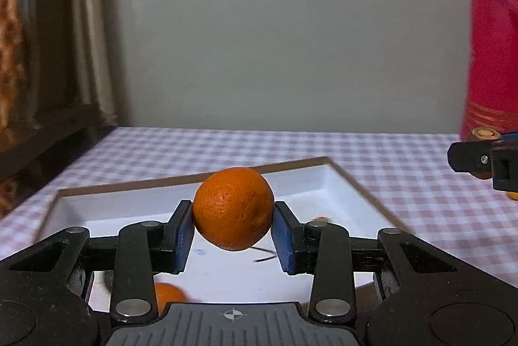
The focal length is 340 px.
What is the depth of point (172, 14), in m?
0.654
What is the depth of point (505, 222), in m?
0.291
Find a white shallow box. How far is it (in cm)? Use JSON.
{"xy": [315, 187], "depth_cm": 41.1}
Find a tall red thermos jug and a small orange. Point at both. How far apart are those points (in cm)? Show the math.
Tall red thermos jug: pixel (510, 18), depth ~ 36.7 cm
Small orange: pixel (234, 202), depth ~ 13.7 cm
Gap across the image ~ 46.2 cm
Depth gap = 36.7 - 13.7 = 23.0 cm
Straight-line distance = sqrt(gap across the image**2 + depth gap**2) = sqrt(46.2**2 + 23.0**2) = 51.6 cm
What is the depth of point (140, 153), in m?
0.572
